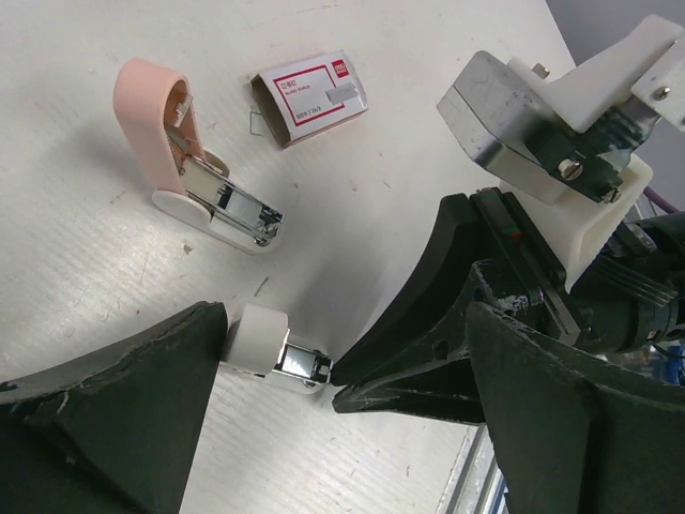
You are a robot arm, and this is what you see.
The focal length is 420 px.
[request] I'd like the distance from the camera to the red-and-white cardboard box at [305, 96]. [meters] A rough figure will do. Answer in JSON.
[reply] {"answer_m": 0.23}
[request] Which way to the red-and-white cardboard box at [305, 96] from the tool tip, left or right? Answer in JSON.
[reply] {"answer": "left"}
